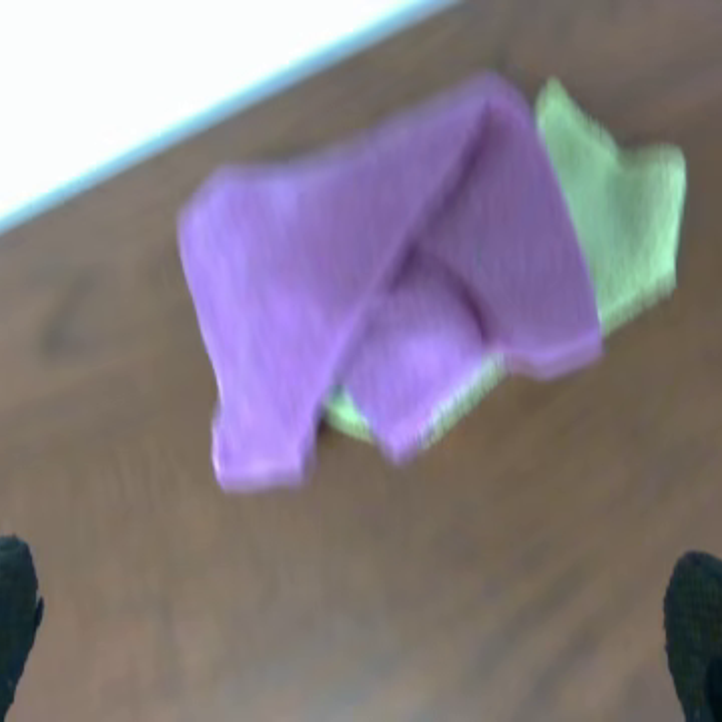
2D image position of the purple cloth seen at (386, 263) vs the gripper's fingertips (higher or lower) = Higher
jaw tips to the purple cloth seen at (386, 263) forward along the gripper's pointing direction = 18cm
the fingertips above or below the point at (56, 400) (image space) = Below
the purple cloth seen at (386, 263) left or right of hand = Right
